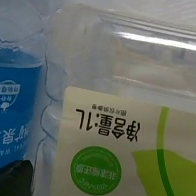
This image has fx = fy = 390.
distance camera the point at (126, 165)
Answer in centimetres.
12.7 centimetres.
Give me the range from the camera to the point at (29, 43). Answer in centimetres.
17.1 centimetres.
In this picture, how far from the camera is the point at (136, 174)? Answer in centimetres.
12.7 centimetres.
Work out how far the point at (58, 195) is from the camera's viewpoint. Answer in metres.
0.133 metres.
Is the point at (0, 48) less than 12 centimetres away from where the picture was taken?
No.
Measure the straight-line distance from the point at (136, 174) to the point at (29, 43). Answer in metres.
0.076 metres.
